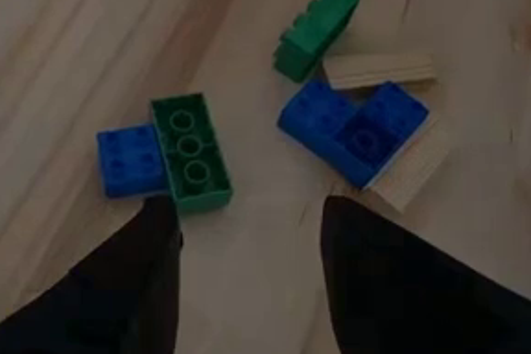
Operator: So in this shot, is the green brick at (200, 177) right or left of the wooden block at (354, 72)?
Robot: left
Operator: The wooden block at (354, 72) is the destination. Which way should the blue brick at (133, 174) be pushed: left or right?
Robot: right
Operator: To reach the blue brick at (133, 174), which vertical direction in the picture must the wooden block at (354, 72) travel?
Robot: down
Operator: In this gripper camera view, is the blue brick at (133, 174) narrow enough to fit between fingers that open to 60 millimetres?
Robot: Yes
Operator: Is the green brick at (200, 177) broader than 20 millimetres?
Robot: Yes
Operator: with the green brick at (200, 177) as reference, is the wooden block at (354, 72) up or down in the image
Robot: up
